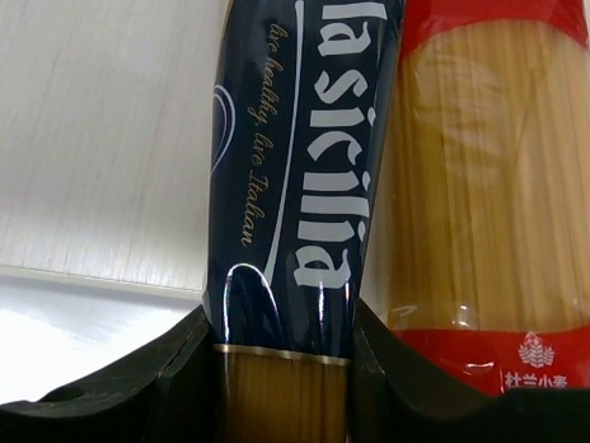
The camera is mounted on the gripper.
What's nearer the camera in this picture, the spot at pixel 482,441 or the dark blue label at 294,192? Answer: the spot at pixel 482,441
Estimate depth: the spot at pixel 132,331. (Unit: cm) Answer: about 23.2 centimetres
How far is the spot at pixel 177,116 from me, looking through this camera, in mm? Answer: about 188 millimetres
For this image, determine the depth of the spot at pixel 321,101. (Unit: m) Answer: about 0.108 metres
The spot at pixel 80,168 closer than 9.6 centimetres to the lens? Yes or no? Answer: no
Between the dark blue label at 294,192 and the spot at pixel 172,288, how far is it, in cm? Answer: about 7.7 centimetres
